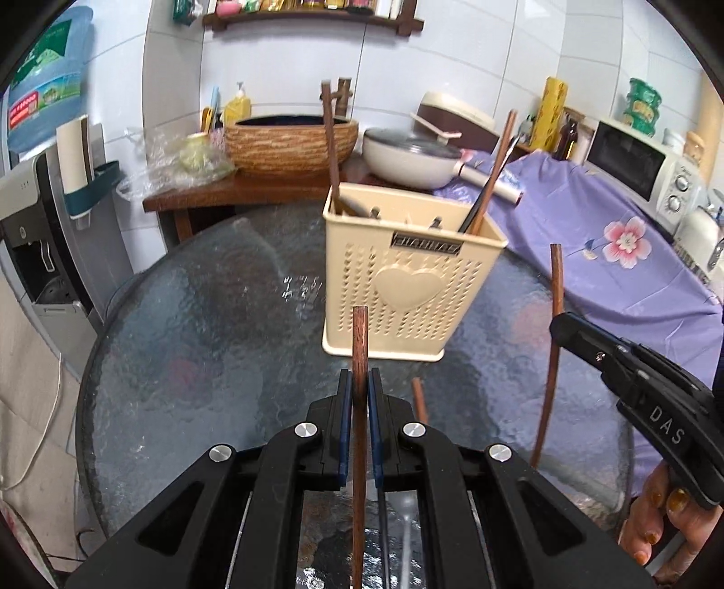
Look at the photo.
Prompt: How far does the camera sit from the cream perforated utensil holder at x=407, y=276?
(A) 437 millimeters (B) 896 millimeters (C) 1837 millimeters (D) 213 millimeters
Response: D

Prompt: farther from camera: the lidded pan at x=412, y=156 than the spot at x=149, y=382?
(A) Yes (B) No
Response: A

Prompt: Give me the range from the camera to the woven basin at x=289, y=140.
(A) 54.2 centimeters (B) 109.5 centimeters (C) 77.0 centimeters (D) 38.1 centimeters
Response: A

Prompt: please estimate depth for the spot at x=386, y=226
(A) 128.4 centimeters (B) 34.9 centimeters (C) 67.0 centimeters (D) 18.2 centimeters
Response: D

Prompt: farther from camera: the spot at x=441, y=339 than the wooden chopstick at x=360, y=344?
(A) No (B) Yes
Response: B

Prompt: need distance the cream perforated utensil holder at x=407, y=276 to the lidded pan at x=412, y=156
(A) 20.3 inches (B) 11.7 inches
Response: A

